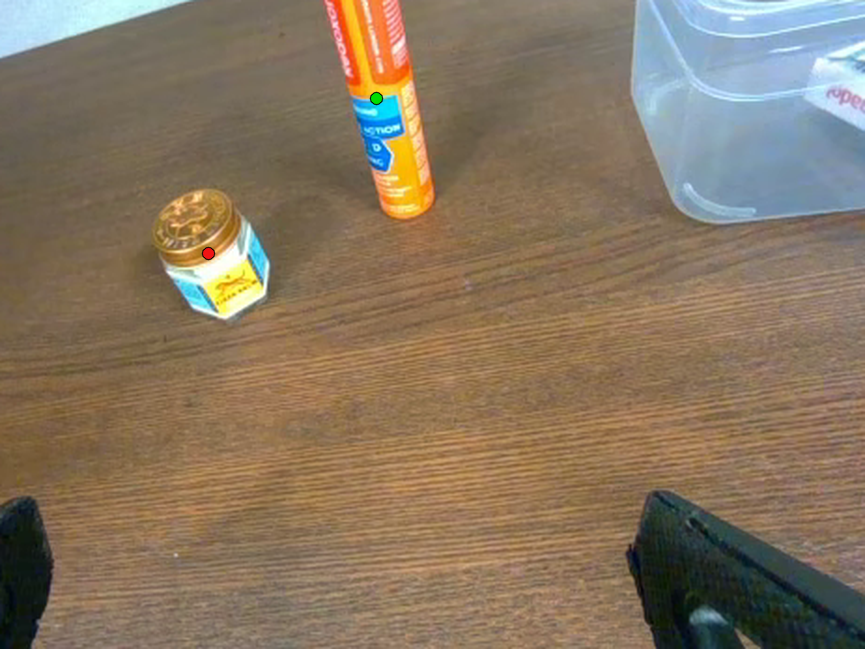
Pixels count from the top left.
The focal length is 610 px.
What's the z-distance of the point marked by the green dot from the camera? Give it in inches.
10.0
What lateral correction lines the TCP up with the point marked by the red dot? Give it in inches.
2.3 left
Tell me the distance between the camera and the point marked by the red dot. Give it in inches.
10.3
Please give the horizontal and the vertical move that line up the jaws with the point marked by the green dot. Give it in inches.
0.5 right, then 1.6 up
